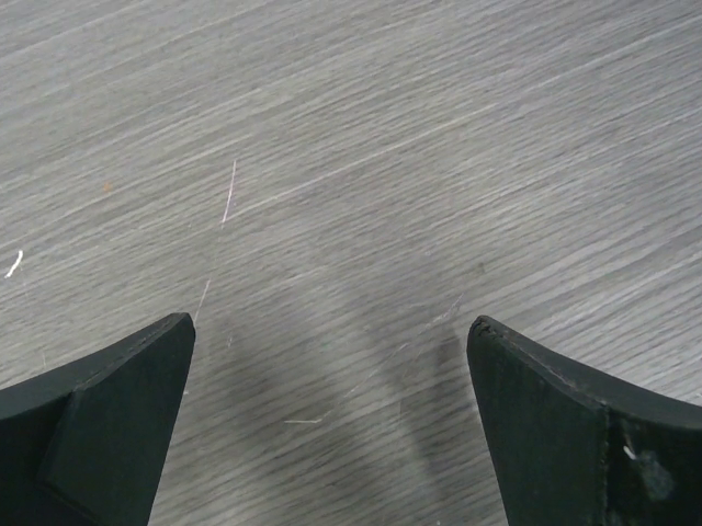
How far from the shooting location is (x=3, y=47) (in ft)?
0.73

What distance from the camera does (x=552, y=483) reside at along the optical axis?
0.303 ft

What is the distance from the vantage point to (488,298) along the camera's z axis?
0.571 ft

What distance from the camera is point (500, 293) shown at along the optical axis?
17.4 centimetres

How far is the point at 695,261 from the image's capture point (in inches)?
6.89

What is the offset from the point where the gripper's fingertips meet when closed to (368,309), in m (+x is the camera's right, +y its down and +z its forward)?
(0.014, -0.003, 0.025)

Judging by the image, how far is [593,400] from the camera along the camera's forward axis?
8.1 centimetres

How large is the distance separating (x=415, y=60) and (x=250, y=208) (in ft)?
0.32

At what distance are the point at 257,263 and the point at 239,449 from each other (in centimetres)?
6.8

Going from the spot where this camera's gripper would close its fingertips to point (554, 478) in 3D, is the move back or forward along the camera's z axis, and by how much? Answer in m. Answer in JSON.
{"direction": "back", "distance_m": 0.057}

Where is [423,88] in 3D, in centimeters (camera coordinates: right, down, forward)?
(3.1, -7.5, 20.4)

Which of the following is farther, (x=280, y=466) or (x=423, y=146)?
(x=423, y=146)

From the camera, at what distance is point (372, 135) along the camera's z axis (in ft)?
0.65

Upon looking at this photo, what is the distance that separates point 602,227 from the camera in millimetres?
181

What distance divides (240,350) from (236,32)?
147 mm

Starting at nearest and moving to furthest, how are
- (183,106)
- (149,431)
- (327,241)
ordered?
(149,431)
(327,241)
(183,106)

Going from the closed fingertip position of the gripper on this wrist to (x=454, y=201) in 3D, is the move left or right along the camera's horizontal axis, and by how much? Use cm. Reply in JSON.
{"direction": "right", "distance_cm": 4.8}

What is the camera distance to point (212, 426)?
0.536 feet

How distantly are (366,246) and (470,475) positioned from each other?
8.7cm

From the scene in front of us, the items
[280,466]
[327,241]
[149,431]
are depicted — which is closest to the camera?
[149,431]

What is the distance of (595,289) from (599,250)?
0.02 m

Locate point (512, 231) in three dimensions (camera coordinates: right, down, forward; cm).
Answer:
(6.1, -1.2, 18.2)

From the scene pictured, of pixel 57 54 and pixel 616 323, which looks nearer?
pixel 616 323

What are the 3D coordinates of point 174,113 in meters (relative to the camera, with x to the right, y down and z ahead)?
(-0.077, -0.066, 0.206)

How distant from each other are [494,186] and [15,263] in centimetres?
19.5

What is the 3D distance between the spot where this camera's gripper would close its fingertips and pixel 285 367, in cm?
3.1

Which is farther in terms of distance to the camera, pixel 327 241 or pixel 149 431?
pixel 327 241
